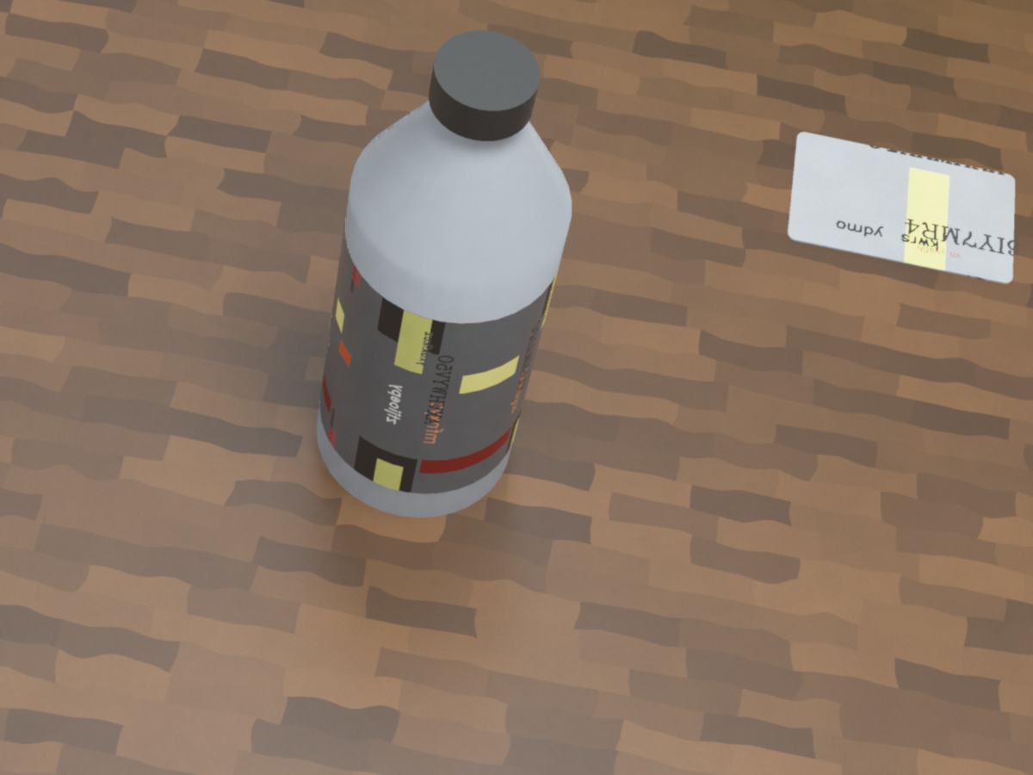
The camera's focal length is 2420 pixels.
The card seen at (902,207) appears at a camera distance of 92 centimetres.
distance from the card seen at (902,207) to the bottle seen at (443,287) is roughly 27 centimetres
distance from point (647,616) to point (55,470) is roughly 20 centimetres
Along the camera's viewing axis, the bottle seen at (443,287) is 70 centimetres out.
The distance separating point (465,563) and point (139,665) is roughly 11 centimetres.
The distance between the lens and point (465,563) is 80 centimetres.
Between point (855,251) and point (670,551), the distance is 16 centimetres.
